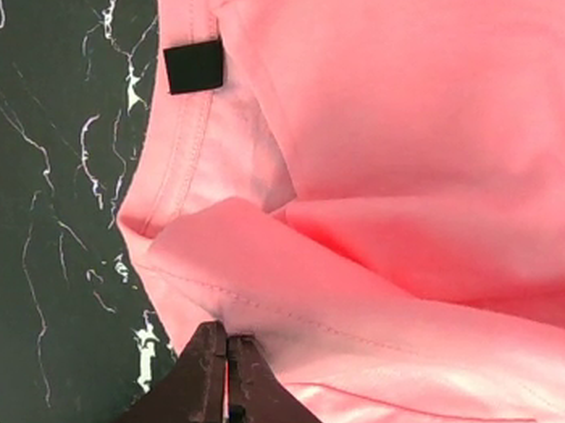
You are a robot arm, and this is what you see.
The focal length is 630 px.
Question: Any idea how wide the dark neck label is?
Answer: Approx. 0.021 m

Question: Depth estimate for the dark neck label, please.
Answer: Approx. 0.213 m

